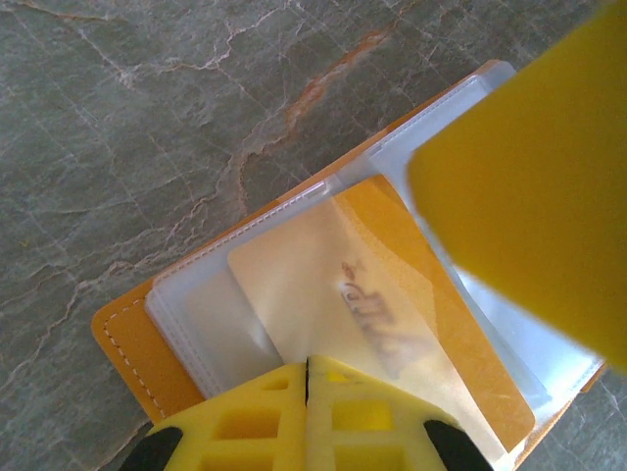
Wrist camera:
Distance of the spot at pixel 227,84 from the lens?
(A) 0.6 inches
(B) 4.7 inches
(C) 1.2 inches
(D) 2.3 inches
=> B
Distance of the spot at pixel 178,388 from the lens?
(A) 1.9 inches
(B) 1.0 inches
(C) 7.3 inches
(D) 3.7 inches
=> D
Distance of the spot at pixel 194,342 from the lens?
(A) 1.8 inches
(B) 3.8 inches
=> B
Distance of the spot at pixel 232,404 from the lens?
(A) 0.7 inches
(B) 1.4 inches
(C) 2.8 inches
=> C
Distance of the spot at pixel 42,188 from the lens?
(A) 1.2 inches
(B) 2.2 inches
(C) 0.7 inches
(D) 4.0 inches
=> D
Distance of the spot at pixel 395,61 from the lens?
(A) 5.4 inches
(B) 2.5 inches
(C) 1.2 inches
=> A
